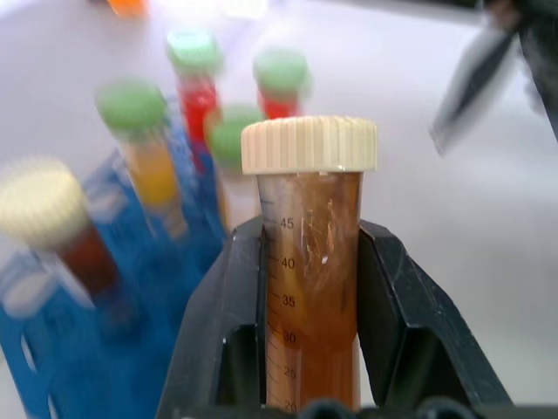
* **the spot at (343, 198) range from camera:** 8cm.
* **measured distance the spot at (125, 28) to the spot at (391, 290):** 59cm.
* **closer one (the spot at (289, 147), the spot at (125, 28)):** The spot at (289, 147).
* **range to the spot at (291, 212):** 8cm.
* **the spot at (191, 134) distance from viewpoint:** 28cm.
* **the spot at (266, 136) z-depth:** 8cm.
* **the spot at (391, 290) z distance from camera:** 7cm.
